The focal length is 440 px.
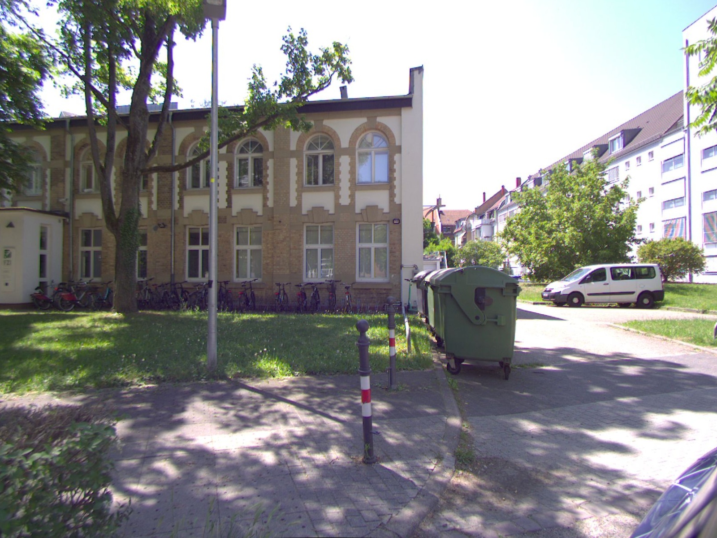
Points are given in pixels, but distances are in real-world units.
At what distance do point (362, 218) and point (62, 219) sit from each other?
12.8 m

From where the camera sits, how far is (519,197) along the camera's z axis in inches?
1216

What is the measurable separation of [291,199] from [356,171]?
2.74 meters

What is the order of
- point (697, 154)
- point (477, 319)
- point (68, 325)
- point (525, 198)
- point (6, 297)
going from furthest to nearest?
point (697, 154) > point (525, 198) > point (6, 297) > point (68, 325) > point (477, 319)

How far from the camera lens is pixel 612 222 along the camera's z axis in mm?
31246

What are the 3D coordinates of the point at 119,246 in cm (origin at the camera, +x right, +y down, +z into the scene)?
(-658, -60, 1181)

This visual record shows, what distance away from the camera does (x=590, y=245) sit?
2817 cm

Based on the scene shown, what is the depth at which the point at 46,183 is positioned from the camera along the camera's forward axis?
18.3m

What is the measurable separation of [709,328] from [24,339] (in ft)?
45.1

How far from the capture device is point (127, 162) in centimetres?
1172

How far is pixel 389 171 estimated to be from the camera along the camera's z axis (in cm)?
1707

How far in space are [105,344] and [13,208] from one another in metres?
12.9

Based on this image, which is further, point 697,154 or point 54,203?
point 697,154

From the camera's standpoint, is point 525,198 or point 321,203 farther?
point 525,198

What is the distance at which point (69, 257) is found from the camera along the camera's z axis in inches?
710

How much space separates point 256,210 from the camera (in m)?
17.5

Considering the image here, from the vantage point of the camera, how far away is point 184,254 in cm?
1788

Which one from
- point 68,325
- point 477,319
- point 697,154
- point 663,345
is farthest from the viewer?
point 697,154

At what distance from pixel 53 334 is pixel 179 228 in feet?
33.0

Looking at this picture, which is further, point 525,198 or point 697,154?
point 697,154

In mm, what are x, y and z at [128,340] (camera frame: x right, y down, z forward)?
(-4090, 1224, 7665)

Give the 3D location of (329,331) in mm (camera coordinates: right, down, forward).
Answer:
(-618, 1225, 9118)

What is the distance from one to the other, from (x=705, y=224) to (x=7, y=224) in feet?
144
